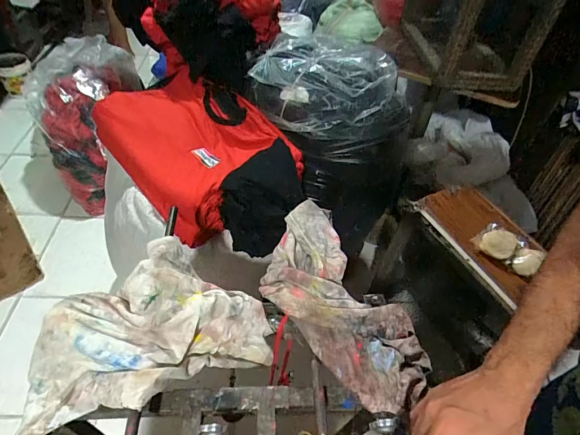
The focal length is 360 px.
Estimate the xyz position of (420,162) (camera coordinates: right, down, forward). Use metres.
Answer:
(0.458, -0.193, 1.267)

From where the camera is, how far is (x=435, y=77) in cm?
107.8

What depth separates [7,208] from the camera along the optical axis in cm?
161.1

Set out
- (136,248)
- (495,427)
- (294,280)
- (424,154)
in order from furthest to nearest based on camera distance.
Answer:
(424,154) > (136,248) > (294,280) > (495,427)

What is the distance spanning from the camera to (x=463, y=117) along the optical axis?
1.446 m

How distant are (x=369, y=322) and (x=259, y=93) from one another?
2.421 ft

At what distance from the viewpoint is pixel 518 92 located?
1018 millimetres

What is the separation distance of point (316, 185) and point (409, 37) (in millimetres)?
589

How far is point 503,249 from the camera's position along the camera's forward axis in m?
0.915

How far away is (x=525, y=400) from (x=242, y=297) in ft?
1.178

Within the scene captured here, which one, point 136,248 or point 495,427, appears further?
point 136,248

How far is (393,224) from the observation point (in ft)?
5.122

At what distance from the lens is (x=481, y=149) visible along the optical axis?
1238 millimetres

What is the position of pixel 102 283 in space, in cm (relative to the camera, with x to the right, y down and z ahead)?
(-74.2, 26.2, 143.0)

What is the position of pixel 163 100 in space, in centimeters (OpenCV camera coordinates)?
(-36.3, -33.7, 104.1)

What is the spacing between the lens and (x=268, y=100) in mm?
1010

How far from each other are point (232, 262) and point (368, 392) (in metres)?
0.510

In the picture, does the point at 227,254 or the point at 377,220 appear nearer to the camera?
the point at 227,254

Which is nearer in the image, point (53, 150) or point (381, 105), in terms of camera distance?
point (381, 105)

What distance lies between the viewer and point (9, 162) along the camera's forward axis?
182.9 centimetres

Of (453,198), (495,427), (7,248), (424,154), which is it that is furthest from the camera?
(7,248)

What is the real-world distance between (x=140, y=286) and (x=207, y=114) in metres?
0.631

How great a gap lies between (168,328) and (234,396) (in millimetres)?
135
